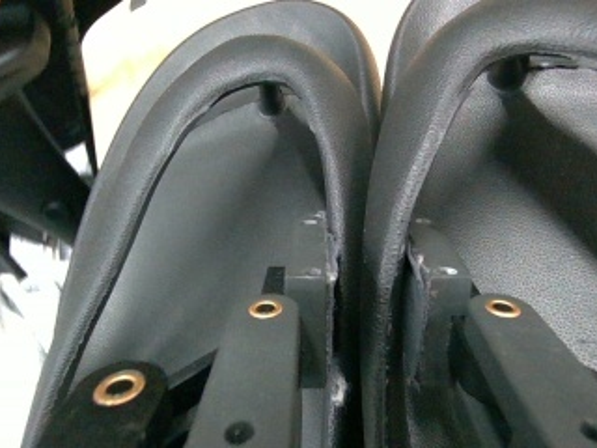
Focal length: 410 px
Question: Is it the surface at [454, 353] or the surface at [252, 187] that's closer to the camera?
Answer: The surface at [454, 353] and the surface at [252, 187] differ in depth, and the closer of them is the surface at [454, 353].

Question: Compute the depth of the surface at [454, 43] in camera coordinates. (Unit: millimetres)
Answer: In camera coordinates, the surface at [454, 43] has a depth of 87 millimetres.

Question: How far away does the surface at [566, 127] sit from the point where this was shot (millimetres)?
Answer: The depth of the surface at [566, 127] is 120 millimetres.

